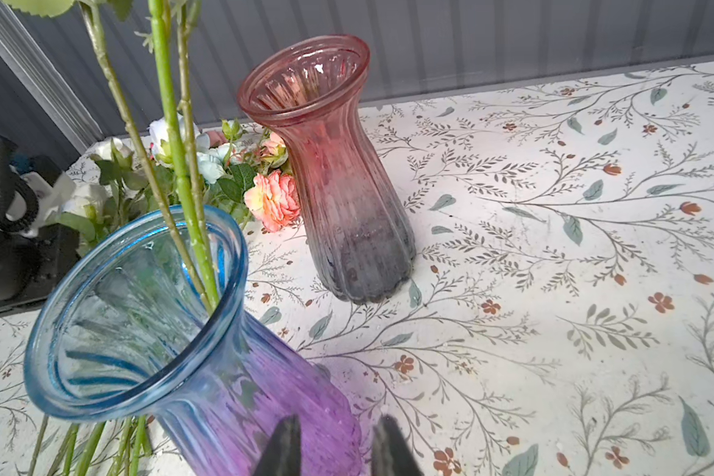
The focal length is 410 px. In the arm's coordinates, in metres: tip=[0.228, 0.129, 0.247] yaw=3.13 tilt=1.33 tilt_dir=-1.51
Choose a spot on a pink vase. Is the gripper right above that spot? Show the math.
Pink vase: at (337, 178)
Where the gripper would land: below the image
Gap right in the image ≈ -0.022 m
Gap up in the image ≈ 0.213 m
Image right, in the arm's axes = (cos(yaw), sin(yaw)) = (cos(3.13), sin(3.13)) = (-1.000, 0.012)
Image up, in the arm's axes = (-sin(yaw), cos(yaw)) = (-0.012, -1.000)
Move = gap right * image right + gap up * image up = -0.022 * (-1.000, 0.012) + 0.213 * (-0.012, -1.000) = (0.019, -0.213) m
New position = tip + move = (0.228, 0.129) + (0.019, -0.213) = (0.247, -0.084) m
Length of the move = sqrt(0.019^2 + (-0.213)^2) = 0.214 m
Lined up (within 0.02 m)? 0.214 >= 0.02, so no
